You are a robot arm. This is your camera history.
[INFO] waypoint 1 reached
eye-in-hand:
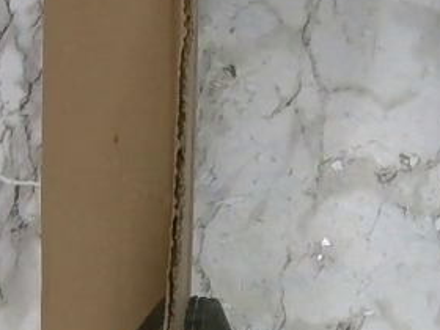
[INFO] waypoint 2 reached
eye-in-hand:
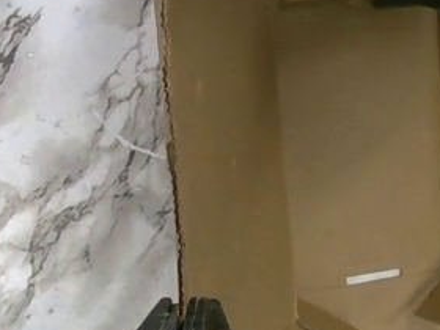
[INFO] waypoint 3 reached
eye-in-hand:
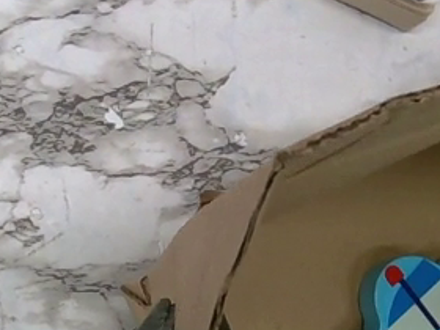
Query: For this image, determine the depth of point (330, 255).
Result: 27.0 cm
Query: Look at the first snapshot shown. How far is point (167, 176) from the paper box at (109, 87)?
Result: 3.1 cm
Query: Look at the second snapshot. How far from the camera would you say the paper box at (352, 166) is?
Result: 30.9 cm
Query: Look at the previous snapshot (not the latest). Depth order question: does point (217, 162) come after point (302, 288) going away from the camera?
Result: no
